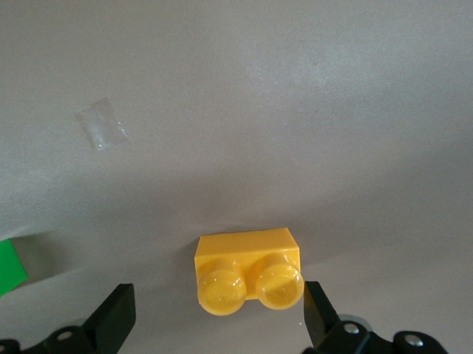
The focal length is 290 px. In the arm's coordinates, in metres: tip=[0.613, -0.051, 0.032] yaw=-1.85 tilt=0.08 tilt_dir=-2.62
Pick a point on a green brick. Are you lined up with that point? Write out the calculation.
Green brick: pixel (13, 276)
Where the gripper would land: (220, 288)
Error right in the image ≈ -0.136 m
Error up in the image ≈ -0.001 m
Image right, in the arm's axes = (cos(yaw), sin(yaw)) = (cos(-1.85), sin(-1.85)) = (-0.276, -0.961)
Image up, in the arm's axes = (-sin(yaw), cos(yaw)) = (0.961, -0.276)
Move = error right × image right + error up × image up = -0.136 × (-0.276, -0.961) + (-0.001) × (0.961, -0.276) = (0.037, 0.131) m
New position = tip + move = (0.613, -0.051) + (0.037, 0.131) = (0.650, 0.080) m
Distance to move = √(0.037² + 0.131²) = 0.136 m
Lined up (within 0.02 m)? 0.136 ≥ 0.02, so no
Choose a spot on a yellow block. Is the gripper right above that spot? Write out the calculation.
Yellow block: pixel (253, 265)
Where the gripper would land: (220, 288)
Error right in the image ≈ 0.020 m
Error up in the image ≈ 0.011 m
Image right, in the arm's axes = (cos(yaw), sin(yaw)) = (cos(-1.85), sin(-1.85)) = (-0.276, -0.961)
Image up, in the arm's axes = (-sin(yaw), cos(yaw)) = (0.961, -0.276)
Move = error right × image right + error up × image up = 0.020 × (-0.276, -0.961) + 0.011 × (0.961, -0.276) = (0.005, -0.022) m
New position = tip + move = (0.613, -0.051) + (0.005, -0.022) = (0.618, -0.073) m
Distance to move = √(0.005² + (-0.022)²) = 0.023 m
Lined up (within 0.02 m)? 0.023 ≥ 0.02, so no
